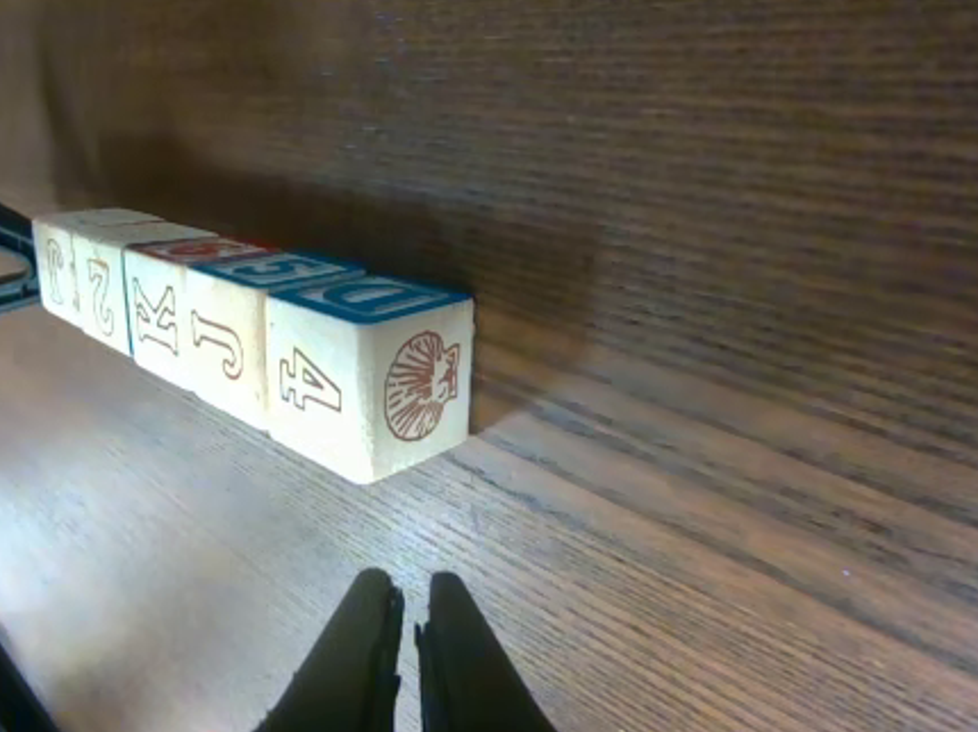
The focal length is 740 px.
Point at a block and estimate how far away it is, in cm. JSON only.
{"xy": [369, 337], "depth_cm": 12.5}
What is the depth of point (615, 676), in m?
0.14
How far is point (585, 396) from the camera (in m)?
0.13
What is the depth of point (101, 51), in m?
0.23
